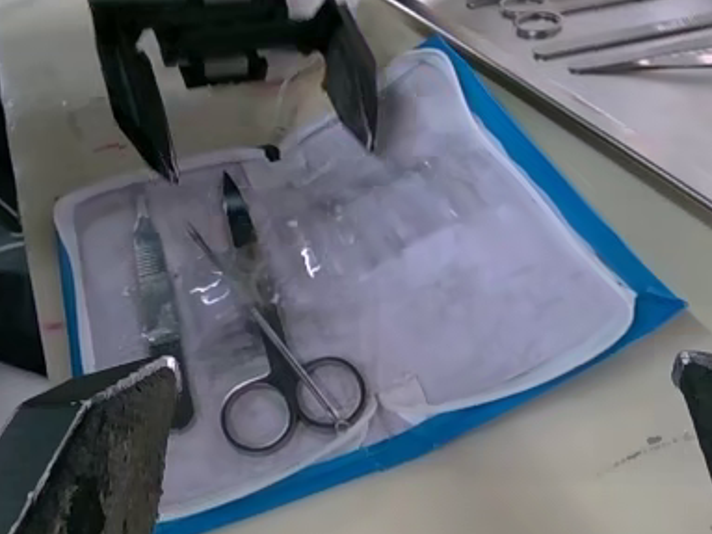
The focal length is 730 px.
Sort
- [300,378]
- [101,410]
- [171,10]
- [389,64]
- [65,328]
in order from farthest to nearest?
[389,64]
[171,10]
[65,328]
[300,378]
[101,410]

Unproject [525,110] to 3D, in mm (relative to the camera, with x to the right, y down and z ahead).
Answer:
(73, -67, 324)

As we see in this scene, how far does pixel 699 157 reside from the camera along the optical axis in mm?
290

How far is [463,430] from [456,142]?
0.14 metres

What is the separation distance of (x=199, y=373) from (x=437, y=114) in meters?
0.15

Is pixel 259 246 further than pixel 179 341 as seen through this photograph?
Yes

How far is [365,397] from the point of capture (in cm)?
21.6

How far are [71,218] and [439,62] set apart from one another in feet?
0.55

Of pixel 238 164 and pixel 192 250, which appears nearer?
pixel 192 250

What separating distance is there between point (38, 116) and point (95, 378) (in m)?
0.34

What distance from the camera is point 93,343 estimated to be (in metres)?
0.24

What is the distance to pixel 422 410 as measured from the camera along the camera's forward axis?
0.21m

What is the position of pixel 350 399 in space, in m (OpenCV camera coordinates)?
(-0.002, 0.039, 0.217)

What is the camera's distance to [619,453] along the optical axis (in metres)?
0.20

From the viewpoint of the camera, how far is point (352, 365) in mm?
226

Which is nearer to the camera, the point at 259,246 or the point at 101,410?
the point at 101,410

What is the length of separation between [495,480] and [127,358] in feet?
0.41

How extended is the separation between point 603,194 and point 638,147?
0.078ft

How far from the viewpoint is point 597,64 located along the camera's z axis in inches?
13.69

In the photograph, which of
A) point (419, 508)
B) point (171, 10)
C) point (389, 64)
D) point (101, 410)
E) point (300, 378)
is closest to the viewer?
point (101, 410)

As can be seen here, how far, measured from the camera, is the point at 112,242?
28.5 cm

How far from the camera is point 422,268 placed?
0.831 feet

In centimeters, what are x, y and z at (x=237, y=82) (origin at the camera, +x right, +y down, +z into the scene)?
(-5.3, -8.2, 33.8)
